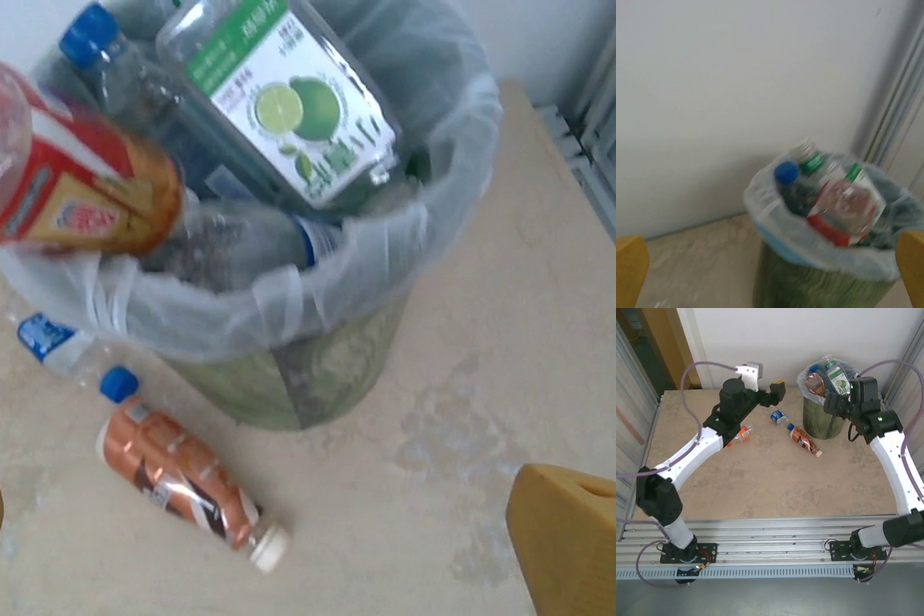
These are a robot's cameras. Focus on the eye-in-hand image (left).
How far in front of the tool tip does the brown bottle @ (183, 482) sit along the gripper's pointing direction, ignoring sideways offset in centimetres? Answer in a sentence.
That'd be 20.0 centimetres.
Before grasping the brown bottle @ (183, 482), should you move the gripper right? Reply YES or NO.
NO
